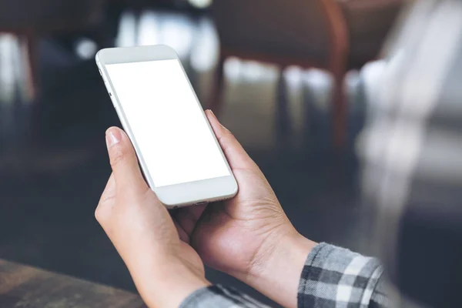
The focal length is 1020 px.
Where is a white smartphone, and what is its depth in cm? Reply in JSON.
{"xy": [165, 125], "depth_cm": 79.4}
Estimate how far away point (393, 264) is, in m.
0.468
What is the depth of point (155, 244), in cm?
67.6
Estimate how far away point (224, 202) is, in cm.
78.1
